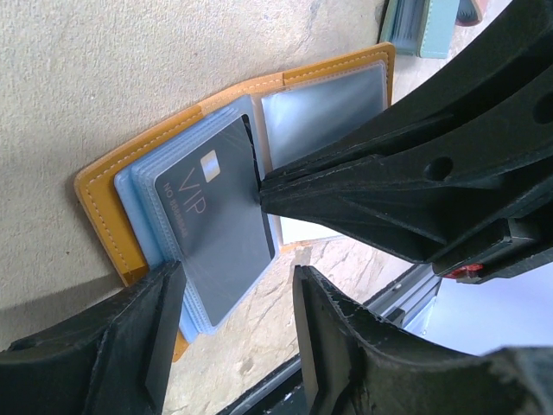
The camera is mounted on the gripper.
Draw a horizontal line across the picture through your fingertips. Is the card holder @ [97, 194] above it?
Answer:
Yes.
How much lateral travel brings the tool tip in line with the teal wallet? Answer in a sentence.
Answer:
With respect to the gripper tips, the lateral displacement of the teal wallet is 107 mm right.
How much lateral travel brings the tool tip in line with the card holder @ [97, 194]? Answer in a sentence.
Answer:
With respect to the gripper tips, the lateral displacement of the card holder @ [97, 194] is 44 mm left.
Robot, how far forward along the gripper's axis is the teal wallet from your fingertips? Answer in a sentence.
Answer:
In the pointing direction, the distance still to close between the jaws and the teal wallet is 156 mm.
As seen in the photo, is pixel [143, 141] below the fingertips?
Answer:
No.
